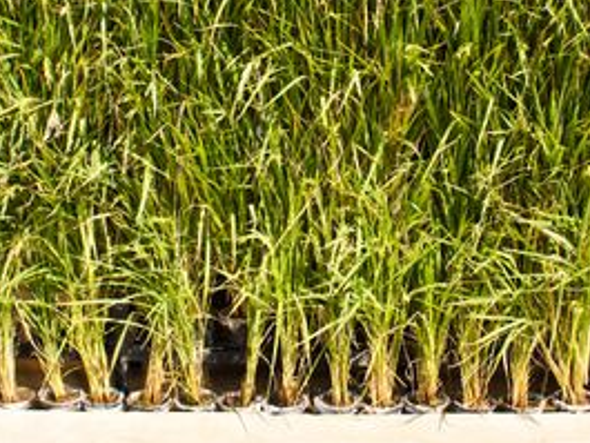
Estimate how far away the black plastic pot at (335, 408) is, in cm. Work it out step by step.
Opposite edges: (311, 402), (358, 410)
Real size: about 12.5 cm
Apparent size = sqrt((358 - 311)^2 + (410 - 402)^2) = 48 px
Focal length: about 930 px
Depth = focal length * real size / apparent size = 930 * 12.5 / 48 = 242.2 cm
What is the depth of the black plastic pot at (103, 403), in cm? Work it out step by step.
Opposite edges: (84, 403), (124, 403)
Real size: about 10.8 cm
Apparent size = 124 - 84 = 40 px
Depth = focal length * real size / apparent size = 930 * 10.8 / 40 = 251.1 cm
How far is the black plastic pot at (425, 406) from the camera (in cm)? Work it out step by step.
Opposite edges: (401, 407), (449, 405)
Real size: about 12.3 cm
Apparent size = sqrt((449 - 401)^2 + (407 - 405)^2) = 48 px
Depth = focal length * real size / apparent size = 930 * 12.3 / 48 = 238.3 cm
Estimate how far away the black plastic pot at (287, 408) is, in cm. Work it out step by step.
Opposite edges: (265, 412), (310, 402)
Real size: about 12.0 cm
Apparent size = sqrt((310 - 265)^2 + (412 - 402)^2) = 46 px
Depth = focal length * real size / apparent size = 930 * 12.0 / 46 = 242.6 cm
